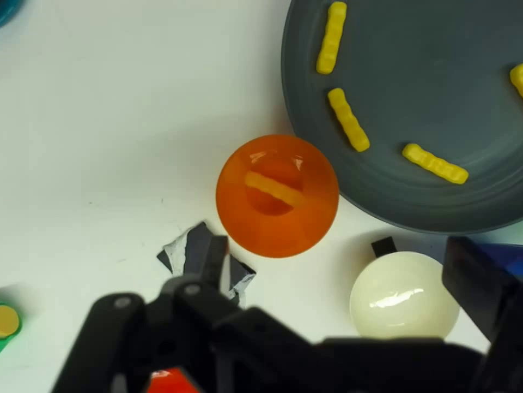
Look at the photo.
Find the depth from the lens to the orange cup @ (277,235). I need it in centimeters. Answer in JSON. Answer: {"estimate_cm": 25.5}
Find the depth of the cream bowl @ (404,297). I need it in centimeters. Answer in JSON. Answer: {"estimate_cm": 32.3}
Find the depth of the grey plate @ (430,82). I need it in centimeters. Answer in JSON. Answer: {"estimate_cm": 31.5}
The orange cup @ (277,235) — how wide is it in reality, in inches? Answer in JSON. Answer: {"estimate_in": 3.0}
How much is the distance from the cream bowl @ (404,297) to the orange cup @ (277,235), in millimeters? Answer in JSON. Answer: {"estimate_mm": 138}
